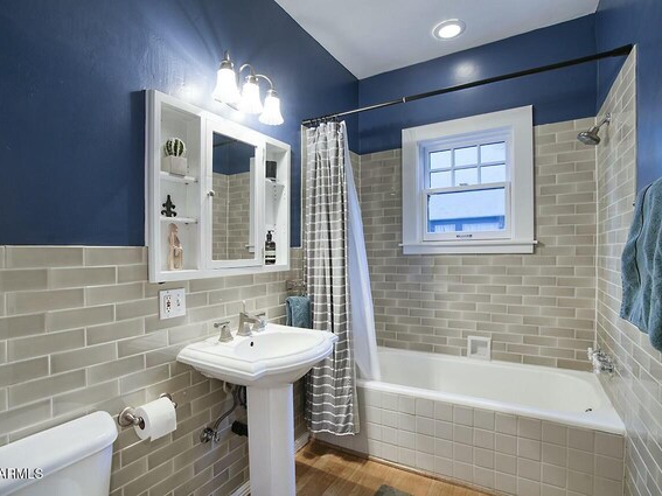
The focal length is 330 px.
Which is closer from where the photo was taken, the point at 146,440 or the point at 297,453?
the point at 146,440

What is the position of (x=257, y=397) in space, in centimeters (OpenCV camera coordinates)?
(-34, 69, 152)

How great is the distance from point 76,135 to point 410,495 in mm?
2296

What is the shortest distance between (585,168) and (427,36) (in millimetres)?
1462

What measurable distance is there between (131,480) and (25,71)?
1498mm

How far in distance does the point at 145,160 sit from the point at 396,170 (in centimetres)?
203

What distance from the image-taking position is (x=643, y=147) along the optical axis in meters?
1.34

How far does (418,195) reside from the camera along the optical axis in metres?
2.75

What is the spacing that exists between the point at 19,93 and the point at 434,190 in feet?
8.21

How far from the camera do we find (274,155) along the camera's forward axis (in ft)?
6.92

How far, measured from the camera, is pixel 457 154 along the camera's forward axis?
269 cm

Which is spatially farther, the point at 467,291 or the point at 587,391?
the point at 467,291

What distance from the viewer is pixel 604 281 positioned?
2.00 m

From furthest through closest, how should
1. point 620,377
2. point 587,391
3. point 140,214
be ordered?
point 587,391 → point 620,377 → point 140,214

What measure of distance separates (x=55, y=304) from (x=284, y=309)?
4.05ft

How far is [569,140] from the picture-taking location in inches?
88.9

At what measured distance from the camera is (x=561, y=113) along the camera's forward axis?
2289mm

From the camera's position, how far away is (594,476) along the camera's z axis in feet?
5.19

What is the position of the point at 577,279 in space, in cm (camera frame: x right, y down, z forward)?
(172, 22, 226)

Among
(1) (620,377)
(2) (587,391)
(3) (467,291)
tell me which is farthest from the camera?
(3) (467,291)

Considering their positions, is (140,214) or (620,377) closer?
(140,214)

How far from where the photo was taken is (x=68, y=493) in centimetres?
96

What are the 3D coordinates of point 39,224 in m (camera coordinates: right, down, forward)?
(-0.94, -0.08, 1.06)
